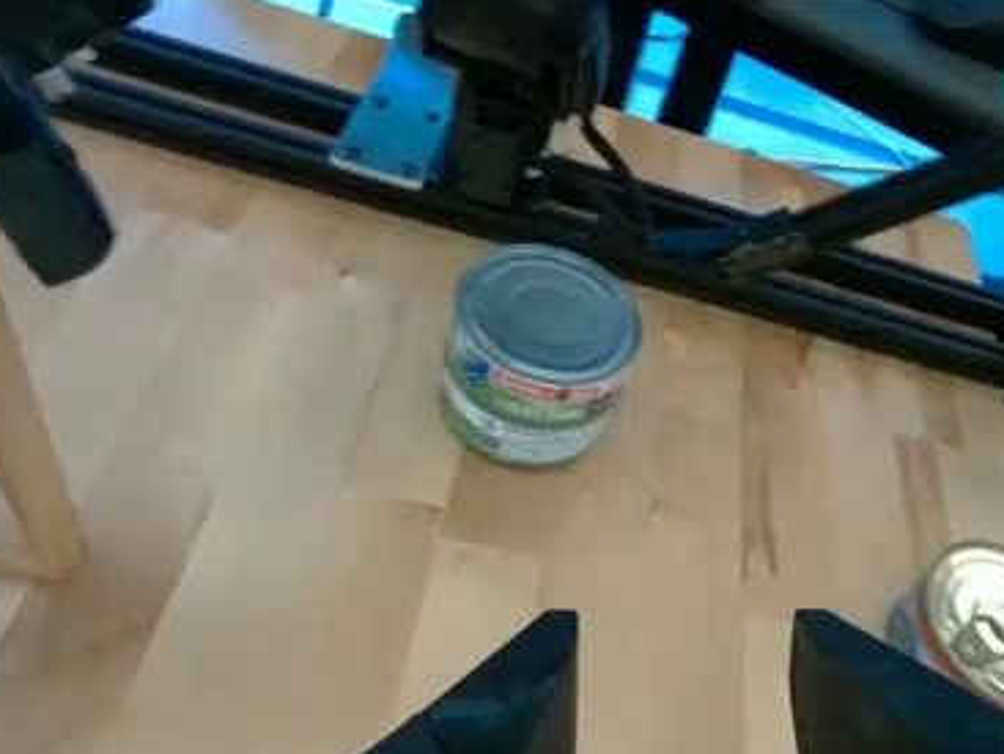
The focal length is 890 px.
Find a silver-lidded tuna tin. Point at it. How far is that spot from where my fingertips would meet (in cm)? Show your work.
Where the fingertips would meet: pixel (688, 653), depth ≈ 11.0 cm
Silver-lidded tuna tin: pixel (547, 319), depth ≈ 38.0 cm
Forward = object depth − fingertip depth = 38.0 − 11.0 = 27.0 cm
Right of the fingertips ≈ -3.5 cm
Down from the fingertips ≈ -9.5 cm
Distance = √(forward² + right² + down²) = √(27.0² + (-3.5)² + (-9.5)²) = 28.8 cm
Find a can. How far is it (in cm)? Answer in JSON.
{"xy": [991, 621], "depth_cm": 37.7}
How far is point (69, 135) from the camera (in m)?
0.46
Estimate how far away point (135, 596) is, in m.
0.33
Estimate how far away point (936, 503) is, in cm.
47.6
